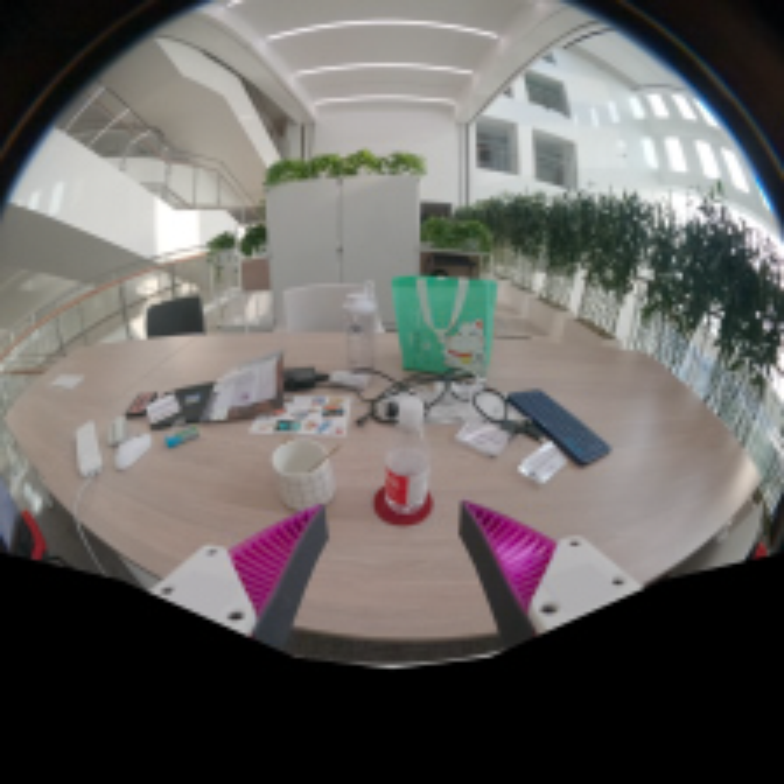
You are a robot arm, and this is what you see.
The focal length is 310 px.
Question: For a two-finger grasp, how wide is the green bag (m)? Reply in plain English.
Answer: The green bag is approximately 0.240 m in width.

Question: Which is the more distant of the green bag and the white cup-like container? Reply in plain English.
Answer: Between the green bag and the white cup-like container, the one lying at greater depth is the green bag.

Question: Work out how far the green bag at (442, 323) is from the white cup-like container at (299, 484). Measure in m. Reply in plain English.
Answer: Taking depth into account, the green bag at (442, 323) and the white cup-like container at (299, 484) are 0.519 m apart.

